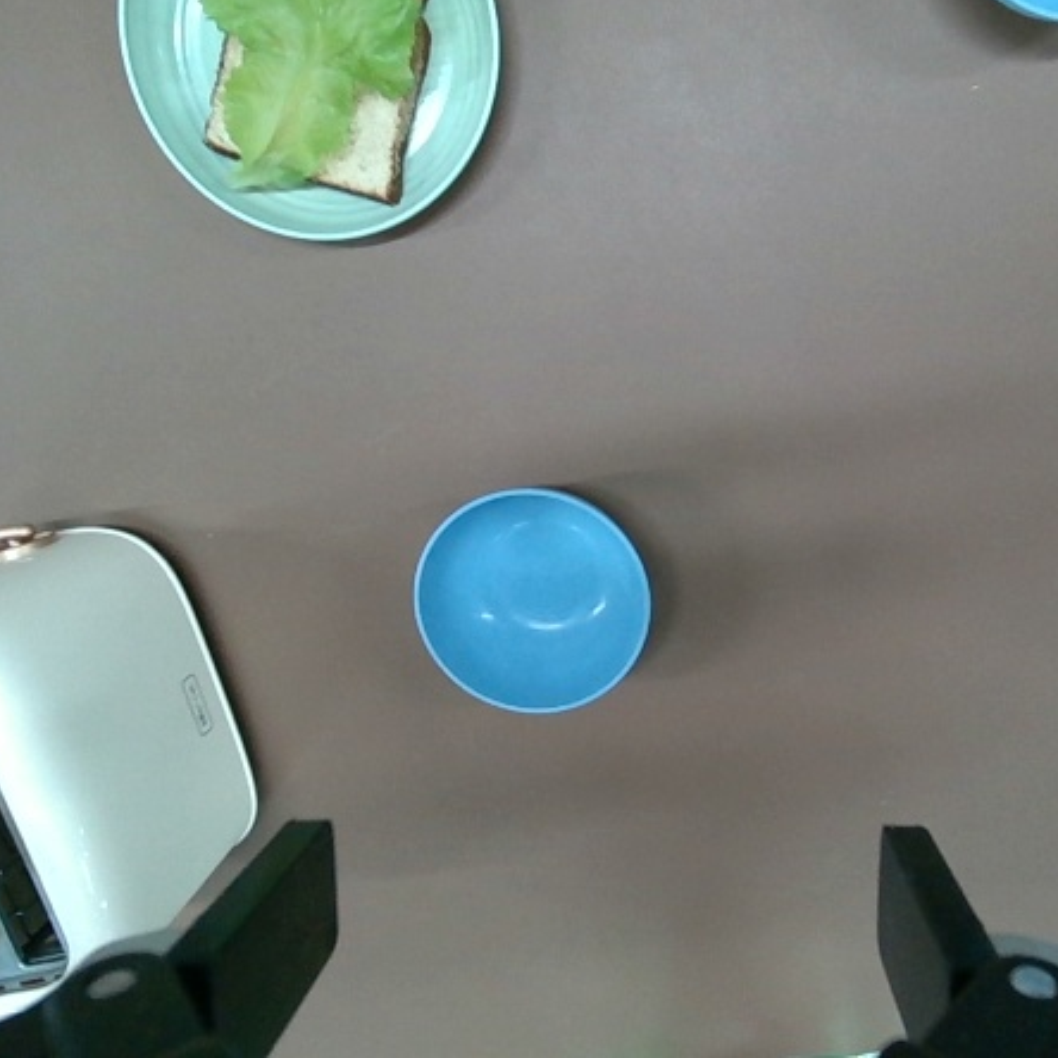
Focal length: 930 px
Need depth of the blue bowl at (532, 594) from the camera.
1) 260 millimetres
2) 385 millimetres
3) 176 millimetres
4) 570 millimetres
4) 570 millimetres

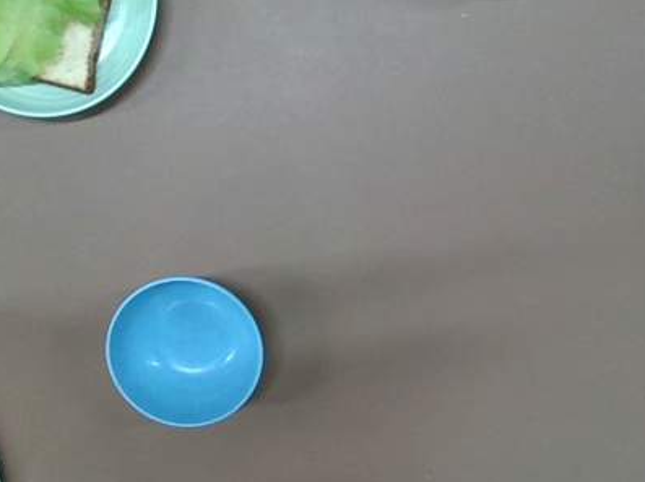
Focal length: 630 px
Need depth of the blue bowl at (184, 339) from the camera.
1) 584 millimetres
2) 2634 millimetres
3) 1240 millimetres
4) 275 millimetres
1) 584 millimetres

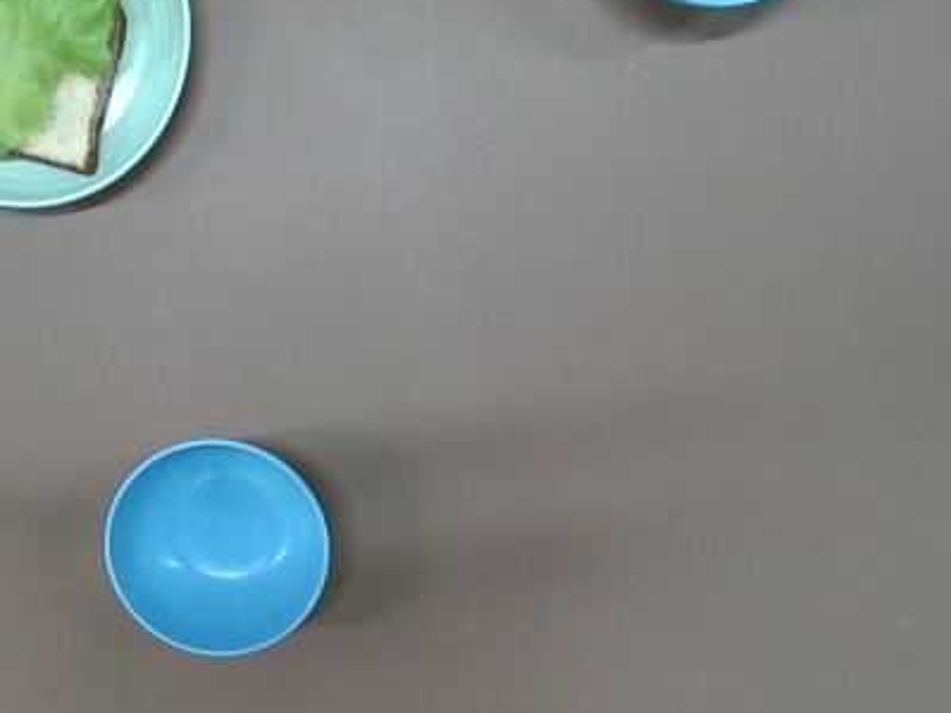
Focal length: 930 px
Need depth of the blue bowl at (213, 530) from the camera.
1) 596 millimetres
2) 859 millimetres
1) 596 millimetres

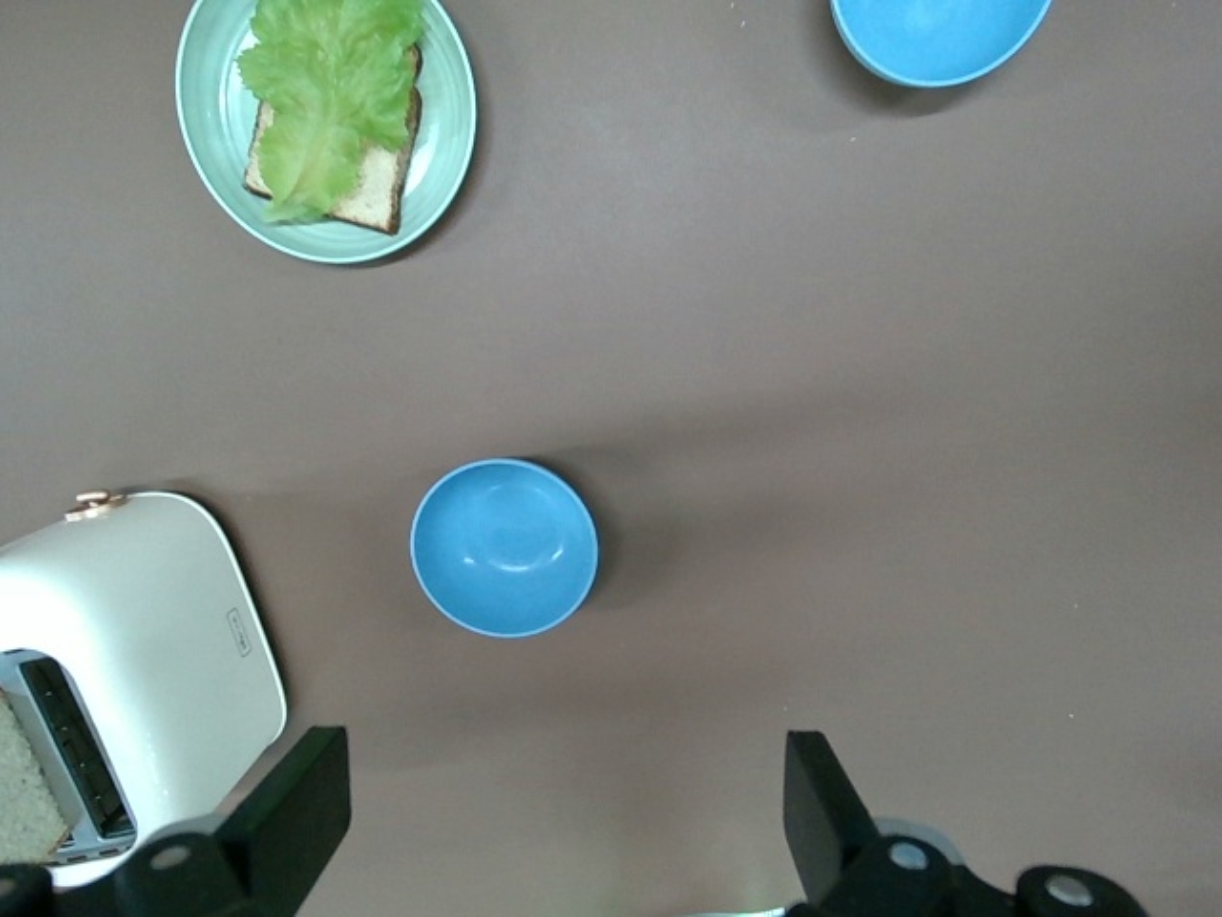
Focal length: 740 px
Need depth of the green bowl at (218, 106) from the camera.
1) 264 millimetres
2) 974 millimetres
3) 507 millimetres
3) 507 millimetres

